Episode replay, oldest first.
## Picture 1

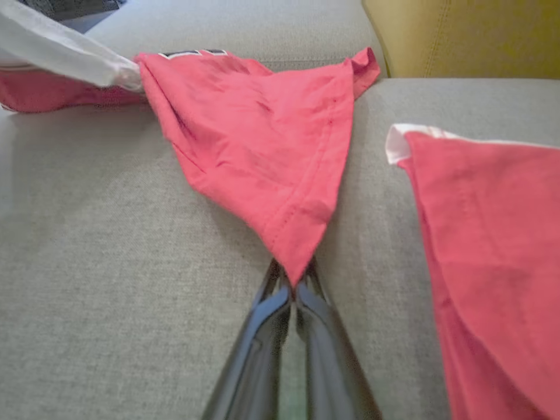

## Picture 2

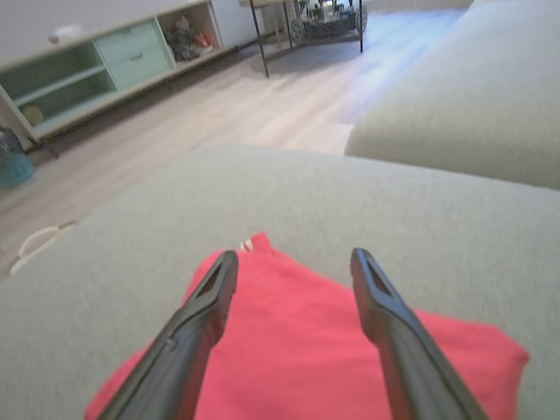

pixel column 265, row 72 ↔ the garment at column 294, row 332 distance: 229.5 cm
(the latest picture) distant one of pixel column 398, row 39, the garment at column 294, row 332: pixel column 398, row 39
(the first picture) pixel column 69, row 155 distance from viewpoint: 19.7 cm
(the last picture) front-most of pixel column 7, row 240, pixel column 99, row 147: pixel column 7, row 240
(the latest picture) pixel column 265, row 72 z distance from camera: 218.8 cm
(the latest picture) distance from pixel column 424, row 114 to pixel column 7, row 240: 152.7 cm
